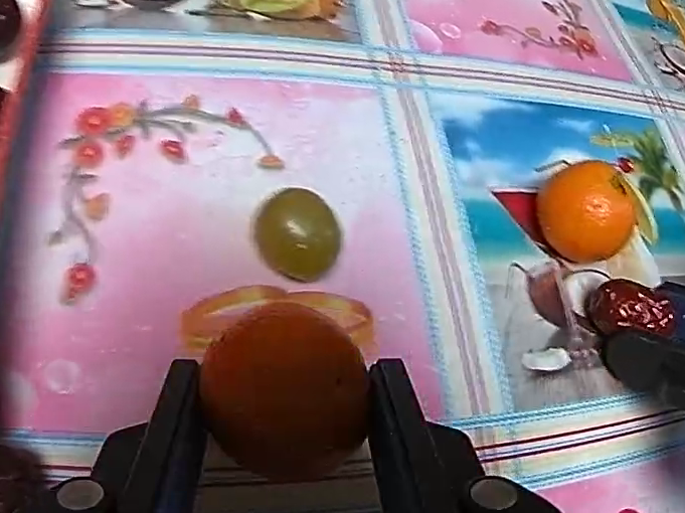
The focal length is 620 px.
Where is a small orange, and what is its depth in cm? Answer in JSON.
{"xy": [283, 389], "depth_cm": 10.3}
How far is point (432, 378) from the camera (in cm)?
17.1
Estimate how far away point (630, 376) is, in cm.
16.9
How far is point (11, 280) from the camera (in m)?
0.164
